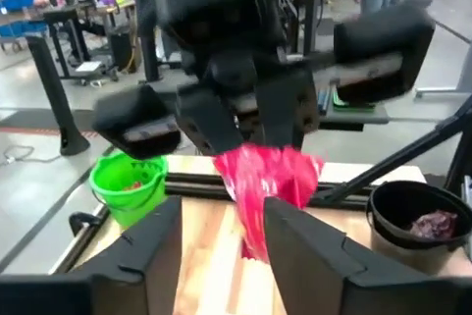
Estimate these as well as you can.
The left/right displacement of the red candy wrapper located at <263, 171> relative to the tool tip is 0.8 in right.
The fingertips would draw level with the red candy wrapper located at <263, 171> after a forward move of 1.6 in.
